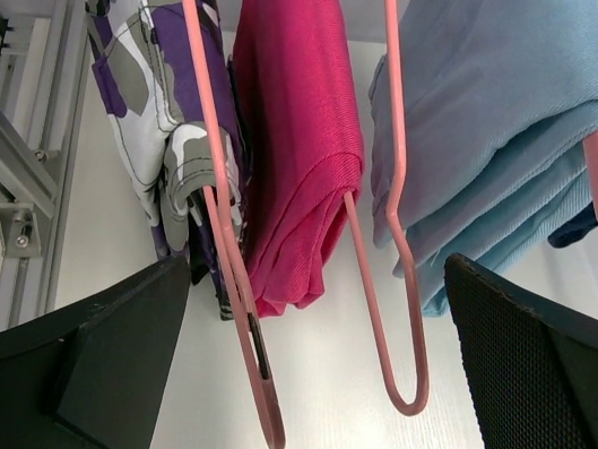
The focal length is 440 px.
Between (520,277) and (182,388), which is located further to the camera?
(520,277)

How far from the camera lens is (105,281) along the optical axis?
18.40 inches

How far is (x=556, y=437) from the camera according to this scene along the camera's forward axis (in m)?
0.080

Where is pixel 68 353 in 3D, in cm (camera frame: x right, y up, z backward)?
(-4.2, -2.4, -8.3)

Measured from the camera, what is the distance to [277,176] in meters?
0.258

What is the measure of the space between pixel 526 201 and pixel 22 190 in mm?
405

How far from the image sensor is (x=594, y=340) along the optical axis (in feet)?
0.249

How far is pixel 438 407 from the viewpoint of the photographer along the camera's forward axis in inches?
18.58

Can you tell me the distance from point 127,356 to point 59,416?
0.027 m

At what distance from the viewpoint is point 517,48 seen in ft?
0.660

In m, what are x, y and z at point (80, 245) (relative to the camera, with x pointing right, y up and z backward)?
(-0.233, -0.023, -0.476)

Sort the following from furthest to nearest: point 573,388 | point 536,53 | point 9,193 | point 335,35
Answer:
point 9,193 > point 335,35 > point 536,53 > point 573,388

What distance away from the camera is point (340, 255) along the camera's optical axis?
52.1 cm

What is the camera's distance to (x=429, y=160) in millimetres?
262

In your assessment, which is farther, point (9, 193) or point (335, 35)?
point (9, 193)

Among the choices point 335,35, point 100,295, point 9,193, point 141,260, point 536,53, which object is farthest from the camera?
point 141,260

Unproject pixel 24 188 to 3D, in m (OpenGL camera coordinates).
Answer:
(-0.246, 0.032, -0.397)

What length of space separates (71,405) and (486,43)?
235mm

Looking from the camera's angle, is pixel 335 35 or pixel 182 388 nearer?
pixel 335 35

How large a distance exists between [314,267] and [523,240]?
0.119m

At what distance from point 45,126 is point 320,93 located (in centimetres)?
39.3

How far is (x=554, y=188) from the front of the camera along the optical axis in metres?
0.200

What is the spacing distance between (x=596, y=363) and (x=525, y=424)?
32mm
